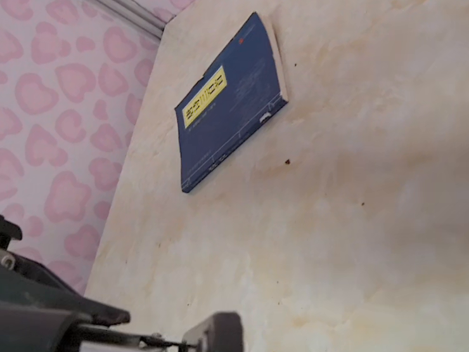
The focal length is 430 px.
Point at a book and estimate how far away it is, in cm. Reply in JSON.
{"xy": [230, 106], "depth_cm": 50.2}
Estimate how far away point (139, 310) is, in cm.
53.1
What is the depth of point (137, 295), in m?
0.548
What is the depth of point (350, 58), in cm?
38.1
